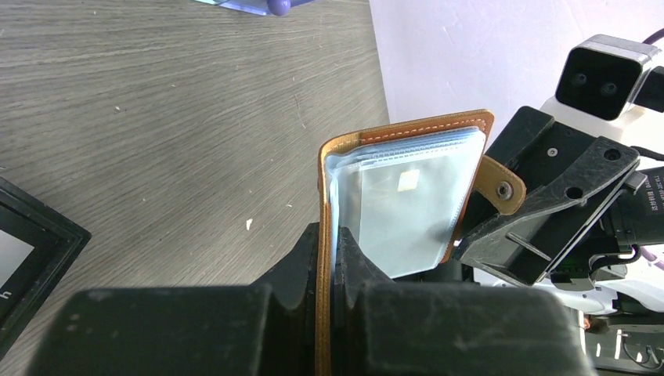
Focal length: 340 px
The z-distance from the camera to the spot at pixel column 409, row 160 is 13.2 centimeters.
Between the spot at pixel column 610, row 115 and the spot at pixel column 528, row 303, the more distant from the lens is the spot at pixel column 610, row 115.
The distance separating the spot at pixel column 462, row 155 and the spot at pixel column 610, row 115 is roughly 13.6 centimeters.
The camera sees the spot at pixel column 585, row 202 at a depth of 19.3 centimeters.
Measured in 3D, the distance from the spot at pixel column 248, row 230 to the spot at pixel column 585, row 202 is 23.5 centimeters.
